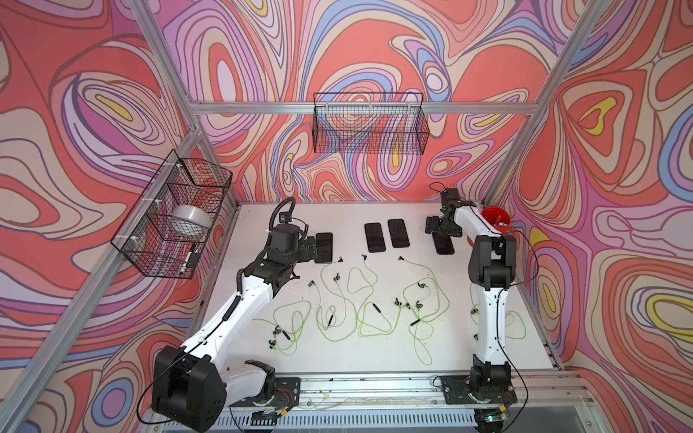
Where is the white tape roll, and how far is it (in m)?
(188, 218), 0.742 m
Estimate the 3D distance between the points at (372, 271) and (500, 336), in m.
0.461
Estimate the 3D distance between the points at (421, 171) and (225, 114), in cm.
80.0
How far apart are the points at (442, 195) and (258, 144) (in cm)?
72.9
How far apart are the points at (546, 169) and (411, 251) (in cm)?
52.9
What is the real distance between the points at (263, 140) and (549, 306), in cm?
118.1
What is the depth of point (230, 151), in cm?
105.5
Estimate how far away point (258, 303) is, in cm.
52.1
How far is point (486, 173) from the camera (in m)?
1.154
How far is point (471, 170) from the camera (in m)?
1.143
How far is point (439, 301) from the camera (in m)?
0.922
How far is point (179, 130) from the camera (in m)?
0.879
